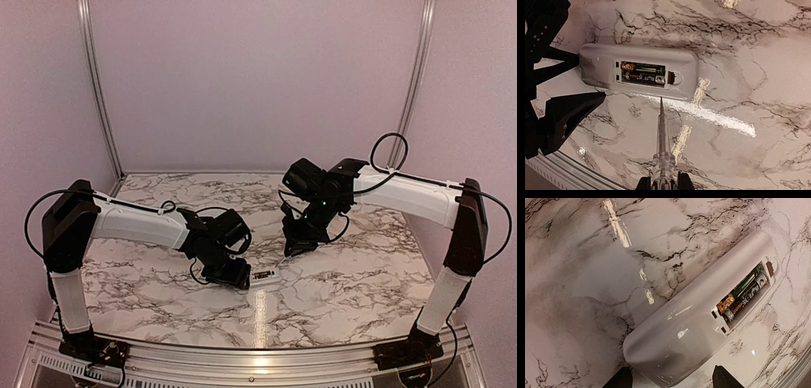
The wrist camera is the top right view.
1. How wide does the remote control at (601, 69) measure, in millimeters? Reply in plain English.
The real width of the remote control at (601, 69) is roughly 45 mm.
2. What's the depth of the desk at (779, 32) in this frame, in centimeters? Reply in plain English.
The z-distance from the camera to the desk at (779, 32) is 16 cm.
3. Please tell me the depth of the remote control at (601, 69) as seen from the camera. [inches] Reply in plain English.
In this image, the depth of the remote control at (601, 69) is roughly 8 in.
